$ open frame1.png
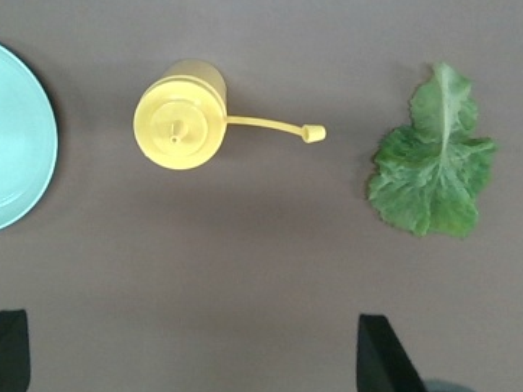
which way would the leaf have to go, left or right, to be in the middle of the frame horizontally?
left
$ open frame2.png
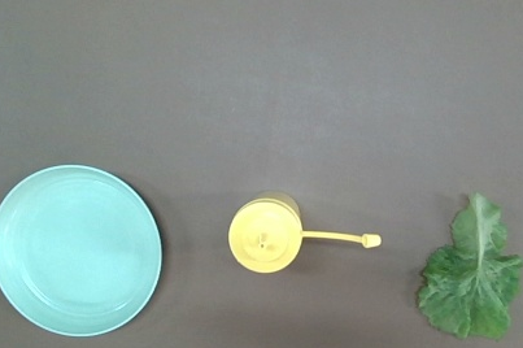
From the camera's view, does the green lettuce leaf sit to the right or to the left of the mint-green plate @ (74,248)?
right
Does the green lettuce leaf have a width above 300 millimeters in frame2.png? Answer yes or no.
No.
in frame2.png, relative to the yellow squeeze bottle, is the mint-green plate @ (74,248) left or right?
left
